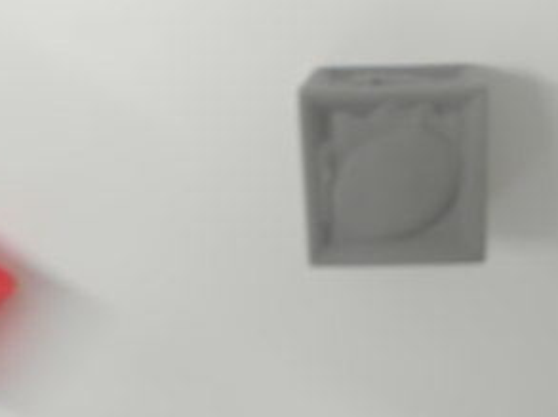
Question: What's the depth to pixel 153,189 (centimetres)? Roughly is fine.
Answer: 35 cm

Question: Can you tell how far pixel 522,351 is from the camera (centimetres)? Roughly is fine.
Answer: 34 cm

Question: Pixel 471,124 — depth (centimetres)? Roughly is fine.
Answer: 27 cm

